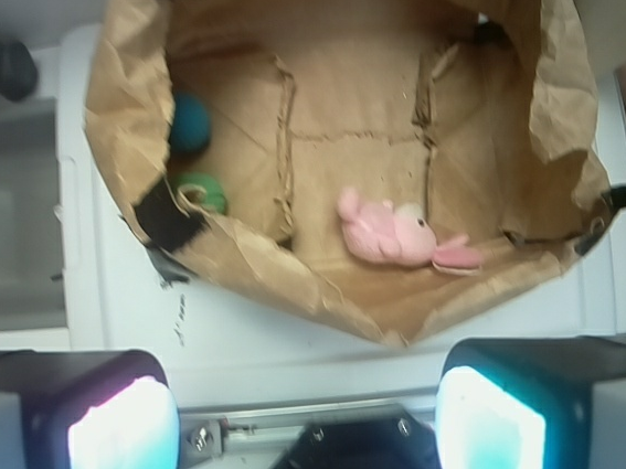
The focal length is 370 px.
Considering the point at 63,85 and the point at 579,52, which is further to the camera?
the point at 63,85

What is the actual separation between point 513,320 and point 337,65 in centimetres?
23.2

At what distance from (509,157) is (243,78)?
0.672 feet

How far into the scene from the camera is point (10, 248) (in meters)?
0.273

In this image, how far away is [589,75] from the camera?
17.8 cm

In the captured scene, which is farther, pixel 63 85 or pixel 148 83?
pixel 63 85

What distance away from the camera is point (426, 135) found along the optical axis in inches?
10.55

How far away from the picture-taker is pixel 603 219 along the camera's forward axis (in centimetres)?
15.3

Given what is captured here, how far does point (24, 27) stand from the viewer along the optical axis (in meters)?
0.249

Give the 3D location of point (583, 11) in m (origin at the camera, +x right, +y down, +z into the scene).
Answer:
(0.204, -0.168, 0.258)

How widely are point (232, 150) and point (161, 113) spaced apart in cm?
9.7

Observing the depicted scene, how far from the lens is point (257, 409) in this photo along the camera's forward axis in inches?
10.12

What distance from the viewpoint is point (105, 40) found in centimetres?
15.6

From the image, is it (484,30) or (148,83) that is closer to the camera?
(148,83)

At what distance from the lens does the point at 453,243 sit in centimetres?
26.1

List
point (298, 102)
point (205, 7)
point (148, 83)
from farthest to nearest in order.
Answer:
1. point (298, 102)
2. point (205, 7)
3. point (148, 83)

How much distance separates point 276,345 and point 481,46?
0.876 feet

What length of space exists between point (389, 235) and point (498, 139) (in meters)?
0.121

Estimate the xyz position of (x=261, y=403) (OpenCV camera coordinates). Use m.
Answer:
(-0.037, 0.123, 0.257)

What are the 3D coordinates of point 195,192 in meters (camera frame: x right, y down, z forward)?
(-0.048, -0.017, 0.147)

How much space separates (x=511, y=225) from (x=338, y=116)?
146 millimetres

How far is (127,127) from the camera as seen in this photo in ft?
0.526

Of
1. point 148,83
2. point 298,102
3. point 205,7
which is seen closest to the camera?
point 148,83
